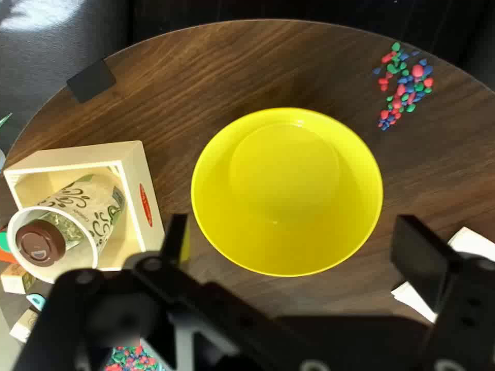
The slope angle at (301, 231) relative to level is 66°.
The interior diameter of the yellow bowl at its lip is 166mm.
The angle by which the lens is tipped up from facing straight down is 26°.
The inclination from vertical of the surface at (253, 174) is 88°.
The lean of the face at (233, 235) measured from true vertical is 19°.
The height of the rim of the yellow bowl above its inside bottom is 61mm.
